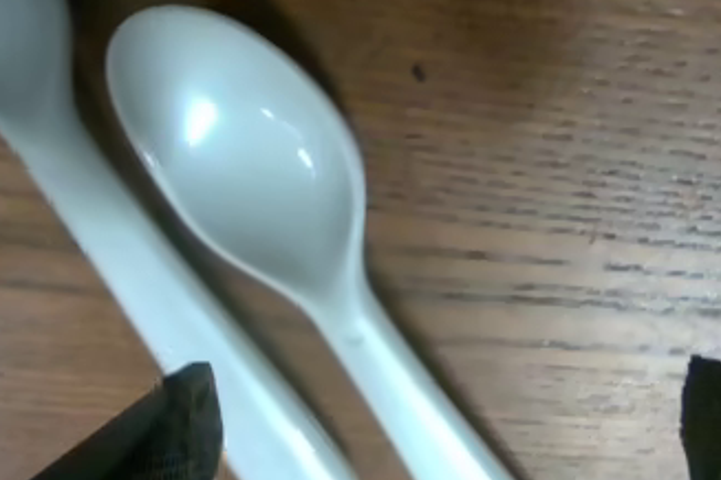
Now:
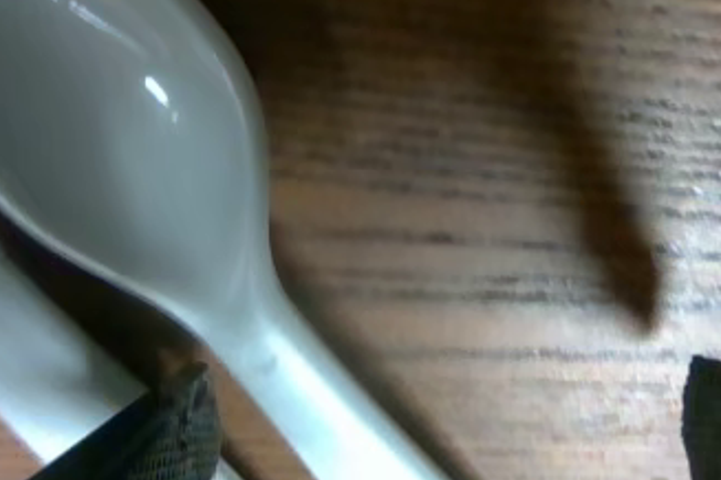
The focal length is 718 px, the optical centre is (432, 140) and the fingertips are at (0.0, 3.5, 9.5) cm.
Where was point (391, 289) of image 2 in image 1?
[442, 292]
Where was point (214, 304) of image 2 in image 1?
[323, 297]
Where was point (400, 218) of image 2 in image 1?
[450, 240]
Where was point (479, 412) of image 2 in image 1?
[504, 389]
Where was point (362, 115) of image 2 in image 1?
[426, 168]
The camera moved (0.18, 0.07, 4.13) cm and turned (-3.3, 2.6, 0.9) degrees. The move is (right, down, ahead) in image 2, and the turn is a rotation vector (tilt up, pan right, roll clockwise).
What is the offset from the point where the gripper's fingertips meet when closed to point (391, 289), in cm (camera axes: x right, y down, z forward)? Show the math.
Same point in image 1: (442, 292)
Lens distortion: small
Without the rotation = (442, 292) rotated by (3.3, -2.6, -0.9) degrees = (412, 249)
Parallax in y = 249 − 289 = -40 px
Pixels from centre = 249 − 140 = 109 px
Depth = (focal length × move down − pixels from centre × move ahead) / parallax = (718 × 0.07 − 109 × 4.13) / (-40) = (50.26 − 450.17) / (-40) = -399.91 / (-40) = 10.0 cm
Right of the camera = (x − centre x) × depth / focal length = (391 − 432) × 10.0 / 718 = -0.6 cm
Down from the camera = (y − centre y) × depth / focal length = (289 − 140) × 10.0 / 718 = 2.1 cm
Offset = (right, down, depth) − fingertips = (-0.6, 2.1, 10.0) − (0.0, 3.5, 9.5) = (-0.6, -1.4, 0.5) cm
Between the fingers? maybe
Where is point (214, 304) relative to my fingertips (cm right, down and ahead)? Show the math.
Same point in image 1: (323, 297)
Lens distortion: small
Without the rotation = (323, 297) rotated by (3.3, -2.6, -0.9) degrees = (293, 257)
Parallax in x = 293 − 214 = 79 px
Pixels from centre = 293 − 432 = -139 px
Depth = (focal length × move right − pixels from centre × move ahead) / parallax = (718 × 0.18 − (-139) × 4.13) / 79 = (129.24 − (-574.07)) / 79 = 703.31 / 79 = 8.9 cm
Right of the camera = (x − centre x) × depth / focal length = (214 − 432) × 8.9 / 718 = -2.7 cm
Down from the camera = (y − centre y) × depth / focal length = (304 − 140) × 8.9 / 718 = 2.0 cm
Offset = (right, down, depth) − fingertips = (-2.7, 2.0, 8.9) − (0.0, 3.5, 9.5) = (-2.7, -1.5, -0.6) cm
Between the fingers? maybe
